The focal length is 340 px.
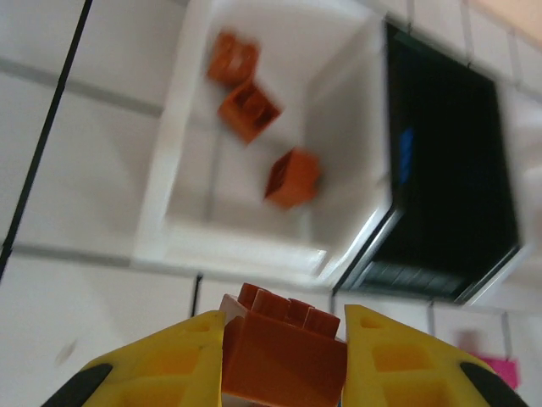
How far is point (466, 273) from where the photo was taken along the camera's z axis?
0.804 ft

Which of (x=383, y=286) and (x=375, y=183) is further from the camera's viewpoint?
(x=383, y=286)

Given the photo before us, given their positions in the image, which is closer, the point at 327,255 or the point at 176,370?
the point at 176,370

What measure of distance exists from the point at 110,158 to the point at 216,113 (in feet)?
0.255

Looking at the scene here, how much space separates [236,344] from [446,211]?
0.842ft

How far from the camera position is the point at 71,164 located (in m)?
0.190

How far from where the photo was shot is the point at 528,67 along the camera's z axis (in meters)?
0.474

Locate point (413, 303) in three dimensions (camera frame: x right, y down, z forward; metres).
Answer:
(0.119, 0.081, 0.274)

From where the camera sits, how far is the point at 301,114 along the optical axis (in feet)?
0.879

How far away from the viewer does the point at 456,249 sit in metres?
0.260

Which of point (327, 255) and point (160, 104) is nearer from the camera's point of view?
point (327, 255)

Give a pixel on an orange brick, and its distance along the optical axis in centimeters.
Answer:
(284, 356), 7.1 centimeters

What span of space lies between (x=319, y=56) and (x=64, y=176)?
0.192 meters

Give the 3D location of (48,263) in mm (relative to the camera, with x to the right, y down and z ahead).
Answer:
(-116, 30, 174)

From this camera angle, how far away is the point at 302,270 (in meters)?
0.197

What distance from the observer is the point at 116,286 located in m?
0.185

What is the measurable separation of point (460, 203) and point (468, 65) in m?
0.107

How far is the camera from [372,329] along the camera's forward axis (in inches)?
3.08
